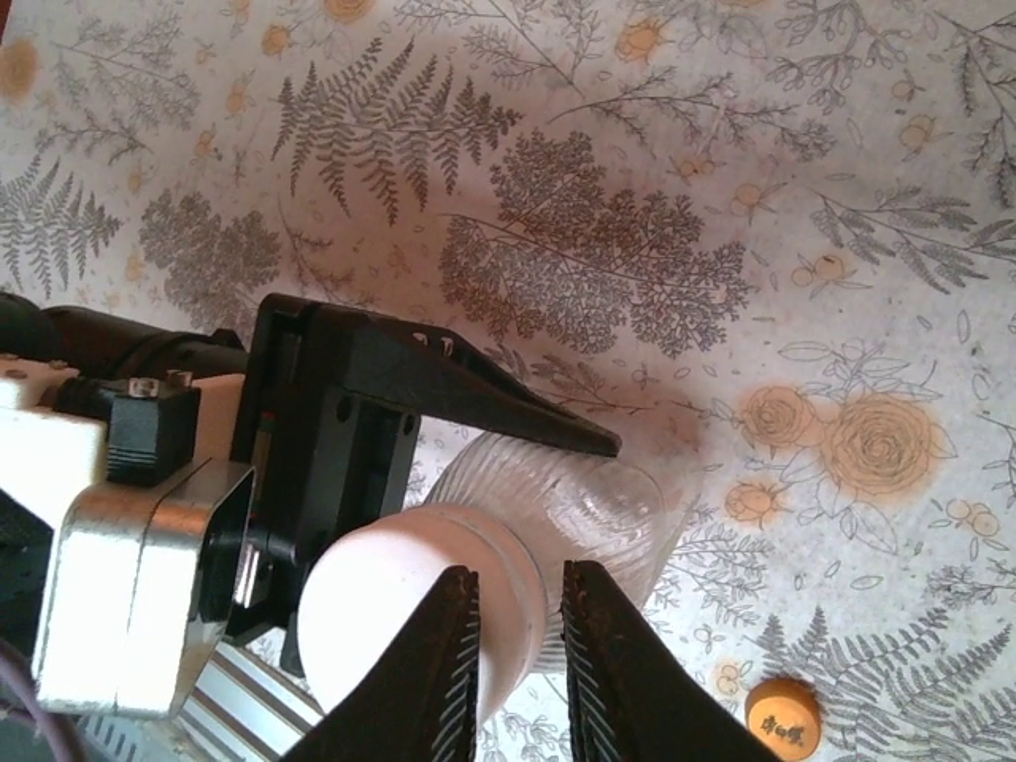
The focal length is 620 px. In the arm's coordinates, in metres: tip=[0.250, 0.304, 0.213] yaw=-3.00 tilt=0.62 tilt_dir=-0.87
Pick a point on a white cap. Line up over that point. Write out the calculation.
White cap: at (372, 578)
Where the gripper would land: (612, 523)
Error right in the picture ≈ -0.027 m
Error up in the picture ≈ 0.000 m
Picture right, in the arm's axes = (cos(yaw), sin(yaw)) = (cos(-3.00), sin(-3.00)) = (-0.990, -0.141)
Picture up, in the arm's axes = (-sin(yaw), cos(yaw)) = (0.141, -0.990)
Move = error right × picture right + error up × picture up = -0.027 × (-0.990, -0.141) + 0.000 × (0.141, -0.990) = (0.027, 0.004) m
New position = tip + move = (0.250, 0.304) + (0.027, 0.004) = (0.277, 0.308) m
Length of the move = √(0.027² + 0.004²) = 0.027 m
Already lined up (within 0.02 m)? 0.027 ≥ 0.02, so no
